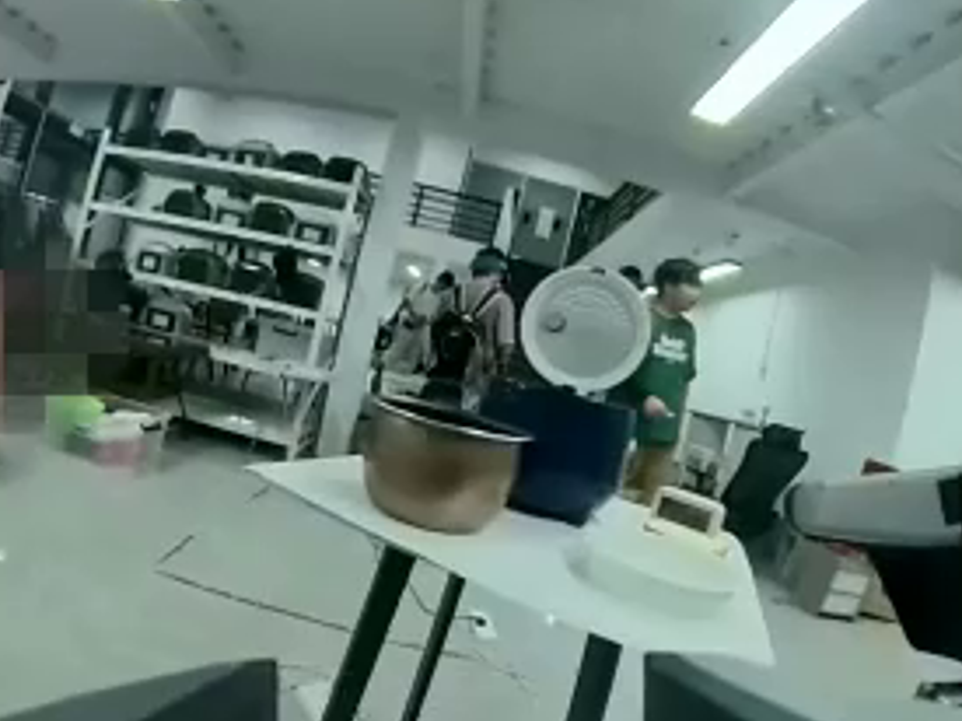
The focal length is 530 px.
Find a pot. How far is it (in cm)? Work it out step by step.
Position in the image: (435, 467)
Edge pixels: (366, 454), (513, 484)
Apparent size = sqrt((513 - 366)^2 + (484 - 454)^2) = 150 px
Actual size ≈ 18.6 cm
Distance from the camera = focal length * actual size / apparent size = 530 * 18.6 / 150 = 65.7 cm
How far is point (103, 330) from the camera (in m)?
2.686
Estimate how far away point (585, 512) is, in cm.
83.5
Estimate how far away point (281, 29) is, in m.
3.076
